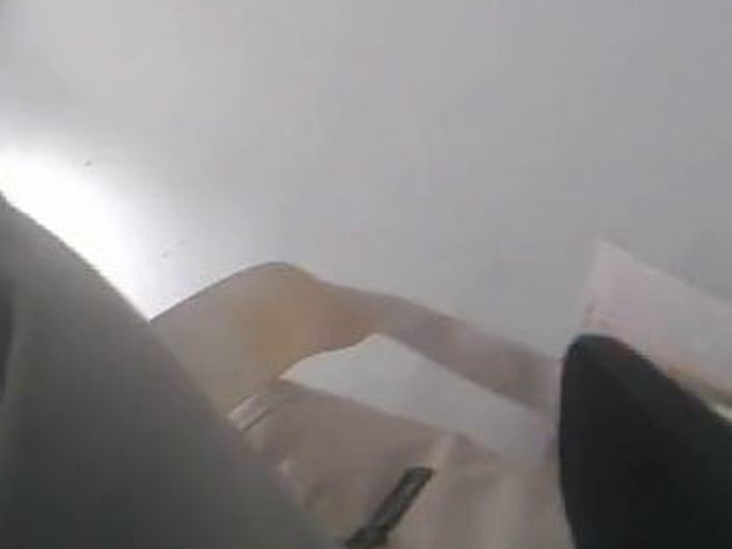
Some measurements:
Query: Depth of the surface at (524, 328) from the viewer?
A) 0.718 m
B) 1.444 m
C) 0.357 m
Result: C)
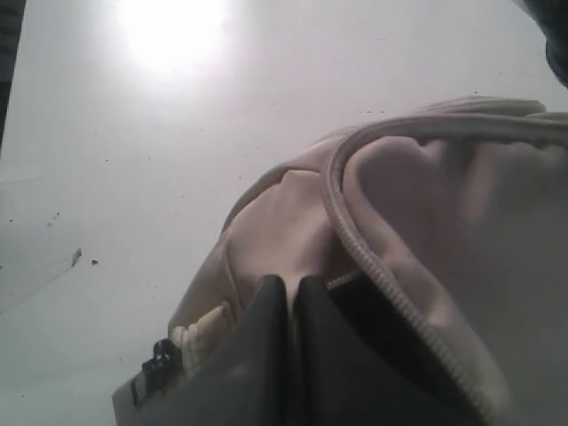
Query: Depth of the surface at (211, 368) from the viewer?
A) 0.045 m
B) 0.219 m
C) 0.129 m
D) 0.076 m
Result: D)
